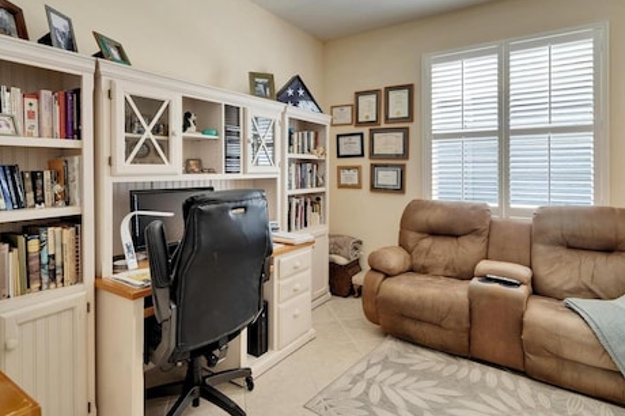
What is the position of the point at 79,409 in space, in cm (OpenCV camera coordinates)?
(-108, 93, 177)

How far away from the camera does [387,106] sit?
12.1ft

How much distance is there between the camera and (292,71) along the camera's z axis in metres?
3.63

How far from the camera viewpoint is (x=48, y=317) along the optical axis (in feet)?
5.39

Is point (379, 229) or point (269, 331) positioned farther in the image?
point (379, 229)

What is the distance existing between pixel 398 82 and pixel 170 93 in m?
2.40

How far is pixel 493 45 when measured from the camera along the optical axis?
3085 millimetres

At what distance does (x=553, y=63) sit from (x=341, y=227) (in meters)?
2.48

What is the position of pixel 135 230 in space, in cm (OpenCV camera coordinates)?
(-100, 12, 207)

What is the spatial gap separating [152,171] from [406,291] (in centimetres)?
187

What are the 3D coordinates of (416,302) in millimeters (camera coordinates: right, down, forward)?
(732, 655, 2593)

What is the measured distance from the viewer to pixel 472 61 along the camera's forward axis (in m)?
3.21

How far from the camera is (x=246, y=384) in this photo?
2.22m

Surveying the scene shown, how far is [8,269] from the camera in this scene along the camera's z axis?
5.12 ft

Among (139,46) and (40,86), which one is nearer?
(40,86)

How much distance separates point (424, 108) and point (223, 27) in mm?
1978

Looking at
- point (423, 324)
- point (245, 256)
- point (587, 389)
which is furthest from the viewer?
point (423, 324)

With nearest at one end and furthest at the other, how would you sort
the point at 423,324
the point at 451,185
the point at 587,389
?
the point at 587,389 < the point at 423,324 < the point at 451,185

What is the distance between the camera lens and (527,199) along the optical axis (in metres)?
3.07

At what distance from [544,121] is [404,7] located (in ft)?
5.15

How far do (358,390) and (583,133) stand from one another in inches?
102

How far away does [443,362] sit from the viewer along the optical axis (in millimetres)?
2511

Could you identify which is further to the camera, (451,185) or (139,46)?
(451,185)
